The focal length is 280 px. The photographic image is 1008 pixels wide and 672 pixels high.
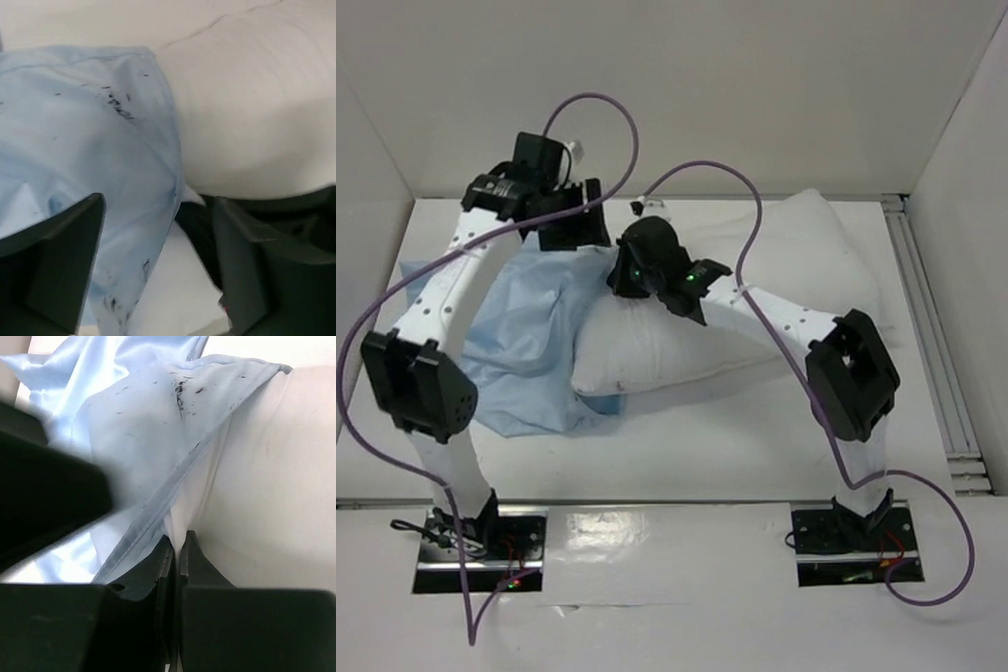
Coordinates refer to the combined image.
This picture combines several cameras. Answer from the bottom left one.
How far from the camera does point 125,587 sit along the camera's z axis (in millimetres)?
76

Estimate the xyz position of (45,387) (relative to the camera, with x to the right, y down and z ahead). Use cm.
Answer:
(-21.3, -20.3, 49.3)

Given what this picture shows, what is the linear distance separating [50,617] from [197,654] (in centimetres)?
1.7

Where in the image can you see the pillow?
[311,476]

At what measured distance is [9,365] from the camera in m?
0.515

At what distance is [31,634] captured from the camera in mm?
32

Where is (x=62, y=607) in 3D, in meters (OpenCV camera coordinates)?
(-0.012, 0.012, 0.033)

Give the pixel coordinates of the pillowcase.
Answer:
(144,427)

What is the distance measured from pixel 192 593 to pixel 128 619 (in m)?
0.017

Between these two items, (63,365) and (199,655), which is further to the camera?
(63,365)

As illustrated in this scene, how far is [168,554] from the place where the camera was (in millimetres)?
107

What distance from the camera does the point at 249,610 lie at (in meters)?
0.032

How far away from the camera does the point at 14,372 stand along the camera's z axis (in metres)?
0.521

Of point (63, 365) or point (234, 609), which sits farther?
point (63, 365)

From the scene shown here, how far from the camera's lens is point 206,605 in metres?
0.032

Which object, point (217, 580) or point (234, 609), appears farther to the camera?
point (217, 580)

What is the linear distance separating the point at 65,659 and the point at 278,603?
0.024 meters

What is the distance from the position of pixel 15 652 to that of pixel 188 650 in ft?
0.061

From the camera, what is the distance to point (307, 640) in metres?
0.029
